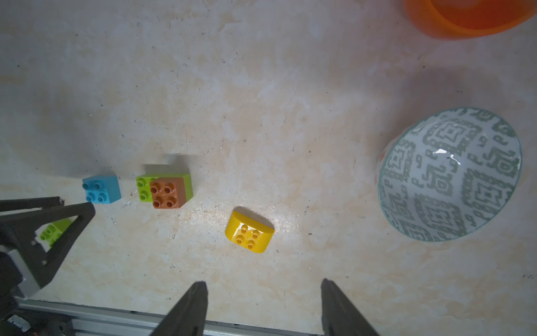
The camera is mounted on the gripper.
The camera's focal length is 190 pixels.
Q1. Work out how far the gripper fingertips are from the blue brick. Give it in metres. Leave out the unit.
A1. 0.261

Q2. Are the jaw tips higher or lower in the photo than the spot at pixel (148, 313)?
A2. Higher.

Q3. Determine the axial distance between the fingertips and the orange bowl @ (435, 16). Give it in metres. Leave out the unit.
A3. 0.114

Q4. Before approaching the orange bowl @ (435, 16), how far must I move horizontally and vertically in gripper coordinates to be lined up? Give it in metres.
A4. 0.126 right and 0.124 up

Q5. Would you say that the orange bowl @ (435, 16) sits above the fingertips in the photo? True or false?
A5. True.

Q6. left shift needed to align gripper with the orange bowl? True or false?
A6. False.

